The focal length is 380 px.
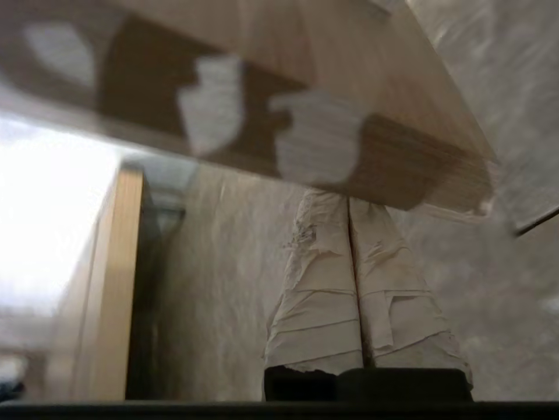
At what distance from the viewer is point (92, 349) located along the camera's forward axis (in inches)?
22.28

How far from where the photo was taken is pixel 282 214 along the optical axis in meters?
0.418

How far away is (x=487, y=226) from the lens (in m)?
0.197

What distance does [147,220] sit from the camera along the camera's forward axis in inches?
31.20

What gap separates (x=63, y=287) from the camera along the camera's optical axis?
1012 mm

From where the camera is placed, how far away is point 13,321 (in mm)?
1108

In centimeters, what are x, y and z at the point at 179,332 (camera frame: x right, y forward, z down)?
(-16.1, 62.0, 19.9)

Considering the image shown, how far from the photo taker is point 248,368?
411 mm

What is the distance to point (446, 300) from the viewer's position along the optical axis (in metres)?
0.212

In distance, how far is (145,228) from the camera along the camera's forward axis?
80.7 centimetres
